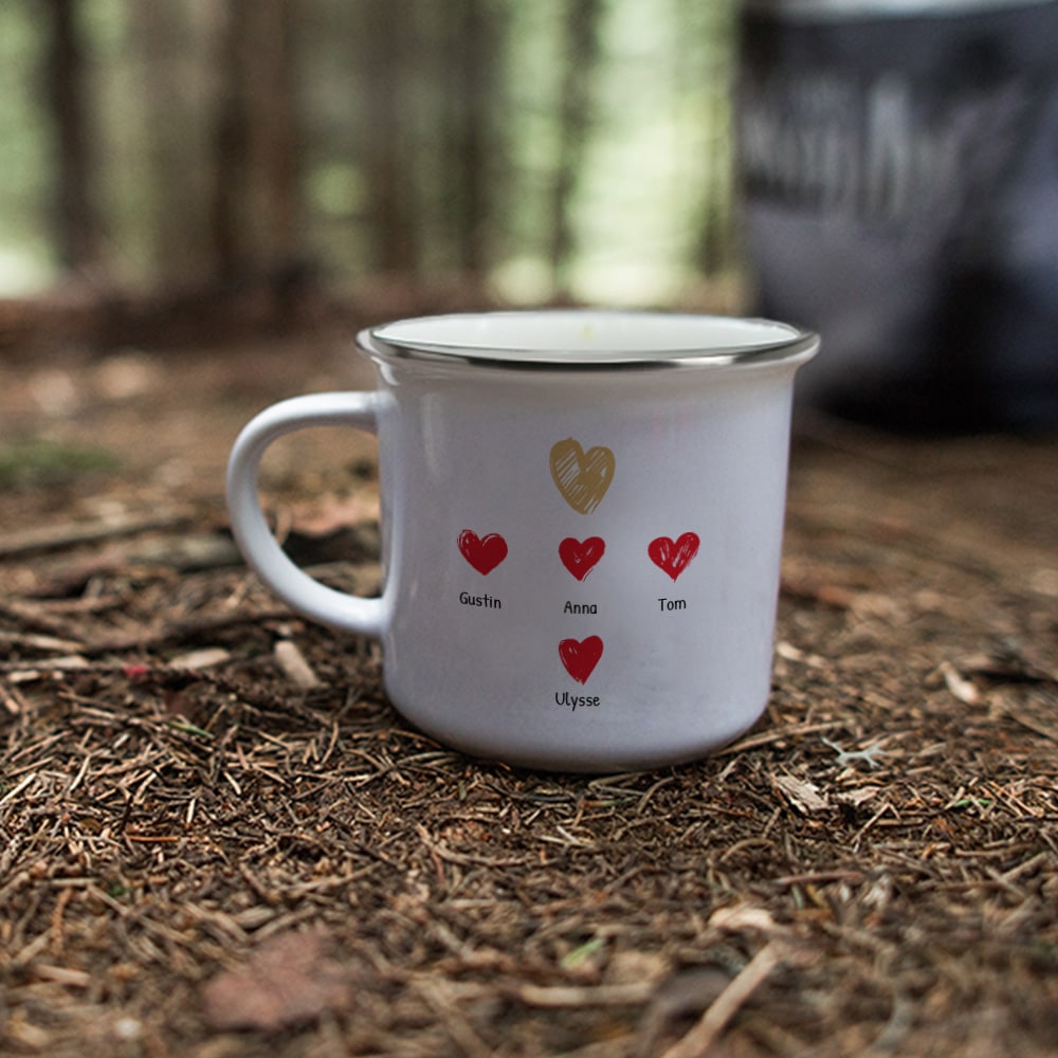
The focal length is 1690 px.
**From this photo, how wide is the white enamel mug (mm)? Format: JSON**
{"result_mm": 85}

**Which of the mug handle and the dry leaf @ <279, 985> is at the front, depth-wise? Format: JSON**
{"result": "dry leaf"}

**What's the grasp width for the mug handle (mm)? Format: JSON**
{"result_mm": 34}

**how far the mug handle @ <257, 524> from the dry leaf @ <279, 985>
I need it in mm. Format: JSON**
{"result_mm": 103}

**Give me the range from the camera to the white enamel mug. I need it in mm. Format: JSON**
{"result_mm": 303}

